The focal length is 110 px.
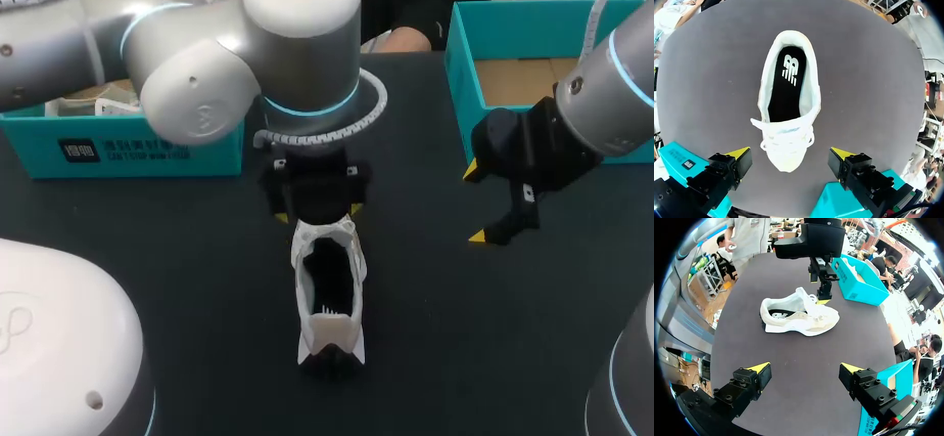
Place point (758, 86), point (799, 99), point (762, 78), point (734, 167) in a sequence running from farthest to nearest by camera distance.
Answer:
1. point (758, 86)
2. point (799, 99)
3. point (762, 78)
4. point (734, 167)

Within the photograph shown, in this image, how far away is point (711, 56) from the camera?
218mm

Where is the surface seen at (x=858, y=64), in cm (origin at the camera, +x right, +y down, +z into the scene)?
(16.4, -11.7, 24.4)

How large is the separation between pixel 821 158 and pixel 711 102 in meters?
0.359

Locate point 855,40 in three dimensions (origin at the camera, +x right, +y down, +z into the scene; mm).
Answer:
(165, -191, 232)

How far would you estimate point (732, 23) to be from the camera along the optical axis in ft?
0.668

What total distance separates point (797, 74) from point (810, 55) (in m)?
0.060

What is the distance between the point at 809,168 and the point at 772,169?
0.362 feet

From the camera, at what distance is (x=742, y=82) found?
0.782ft

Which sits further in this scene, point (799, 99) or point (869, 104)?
point (869, 104)

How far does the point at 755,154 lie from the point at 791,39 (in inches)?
11.37

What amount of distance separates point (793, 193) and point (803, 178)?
0.294 feet

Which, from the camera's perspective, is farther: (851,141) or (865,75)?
(851,141)

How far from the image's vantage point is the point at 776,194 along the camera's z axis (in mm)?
301

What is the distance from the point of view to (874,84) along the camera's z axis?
254mm

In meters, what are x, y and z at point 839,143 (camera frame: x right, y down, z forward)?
(0.112, 0.096, 0.276)

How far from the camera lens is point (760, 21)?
0.694ft

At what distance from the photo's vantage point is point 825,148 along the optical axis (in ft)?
0.904

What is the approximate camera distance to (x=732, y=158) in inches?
2.48

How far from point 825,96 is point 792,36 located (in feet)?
0.536

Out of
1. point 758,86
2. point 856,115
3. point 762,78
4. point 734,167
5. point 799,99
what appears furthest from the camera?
point 856,115

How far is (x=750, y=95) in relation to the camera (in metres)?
0.245
